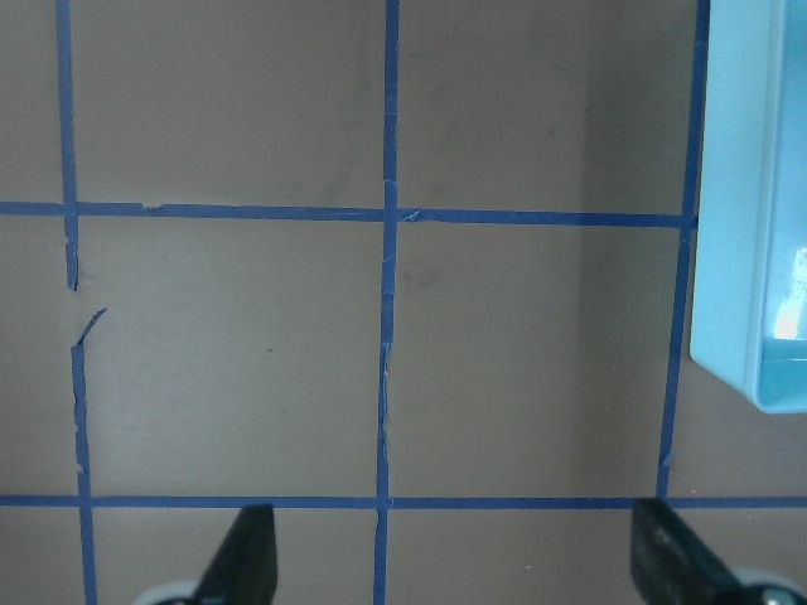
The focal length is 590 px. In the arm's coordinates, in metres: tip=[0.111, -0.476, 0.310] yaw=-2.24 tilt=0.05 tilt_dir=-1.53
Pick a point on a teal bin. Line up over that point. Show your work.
Teal bin: pixel (749, 309)
Spot straight below the gripper: (407, 344)
Gap right in the picture: about 0.231 m
Gap up in the picture: about 0.029 m
Picture right, in the arm's axes = (cos(yaw), sin(yaw)) = (cos(-2.24), sin(-2.24)) = (-0.620, -0.784)
Picture up, in the arm's axes = (-sin(yaw), cos(yaw)) = (0.784, -0.620)
Move = gap right * picture right + gap up * picture up = 0.231 * (-0.620, -0.784) + 0.029 * (0.784, -0.620) = (-0.120, -0.199) m
Goal = tip + move = (0.111, -0.476) + (-0.120, -0.199) = (-0.009, -0.675) m
Length of the move = sqrt((-0.120)^2 + (-0.199)^2) = 0.232 m
Lined up to begin with (within 0.02 m)? 0.232 >= 0.02, so no
